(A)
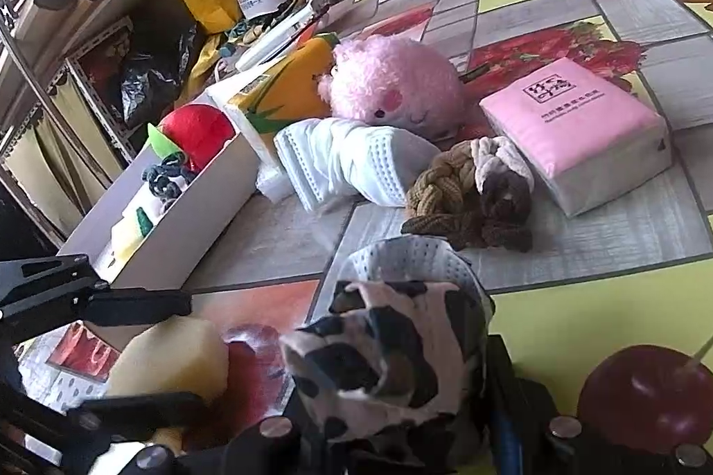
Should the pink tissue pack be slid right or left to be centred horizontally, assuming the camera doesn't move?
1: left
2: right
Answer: 1
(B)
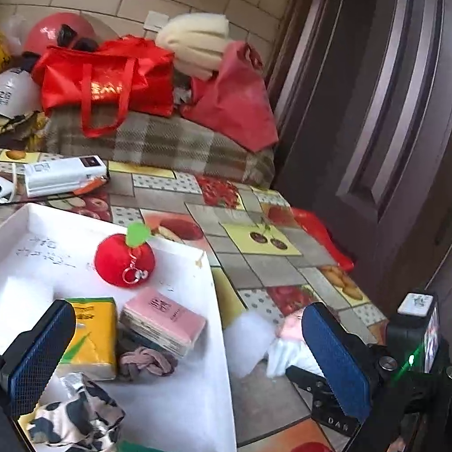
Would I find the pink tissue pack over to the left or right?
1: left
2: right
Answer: 1
